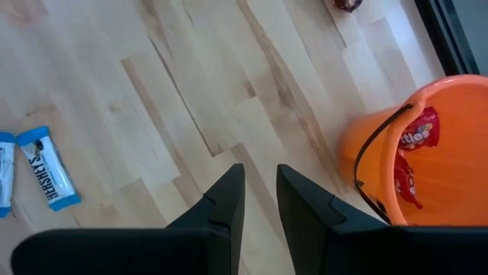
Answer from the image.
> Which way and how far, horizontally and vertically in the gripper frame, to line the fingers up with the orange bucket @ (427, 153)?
Right 22.5 cm; down 7.6 cm
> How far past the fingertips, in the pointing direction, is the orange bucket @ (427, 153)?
~19.2 cm
